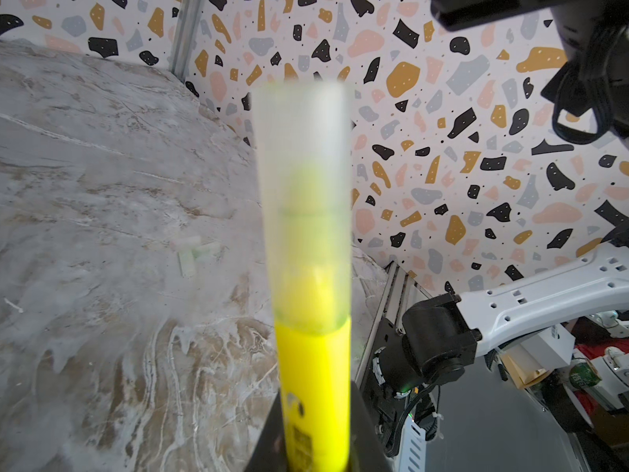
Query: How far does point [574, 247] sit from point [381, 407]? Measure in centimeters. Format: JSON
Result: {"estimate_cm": 51.3}
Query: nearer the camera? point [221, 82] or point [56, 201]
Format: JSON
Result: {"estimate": "point [56, 201]"}
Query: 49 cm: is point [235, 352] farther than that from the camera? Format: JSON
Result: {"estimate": false}
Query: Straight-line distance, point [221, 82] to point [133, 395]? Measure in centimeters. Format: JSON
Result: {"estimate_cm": 68.7}
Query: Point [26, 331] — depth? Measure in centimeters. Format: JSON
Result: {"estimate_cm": 22.3}
